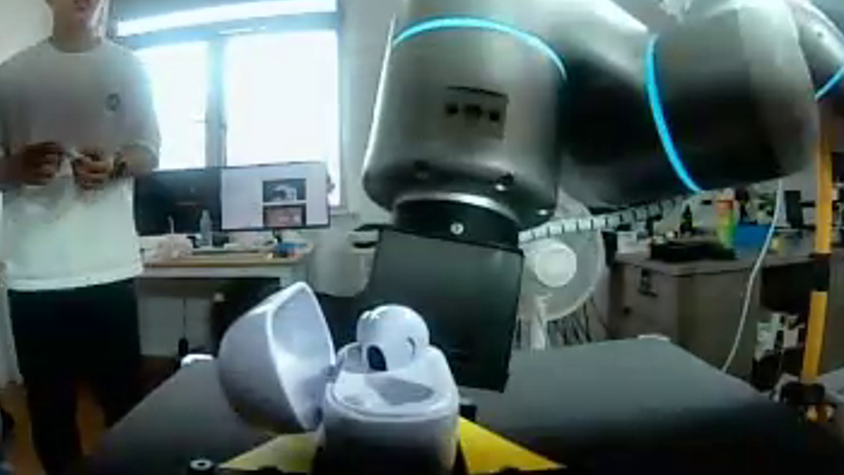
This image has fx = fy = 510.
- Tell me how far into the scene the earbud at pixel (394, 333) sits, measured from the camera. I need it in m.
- Approximately 0.100 metres
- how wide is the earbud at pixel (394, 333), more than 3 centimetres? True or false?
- False
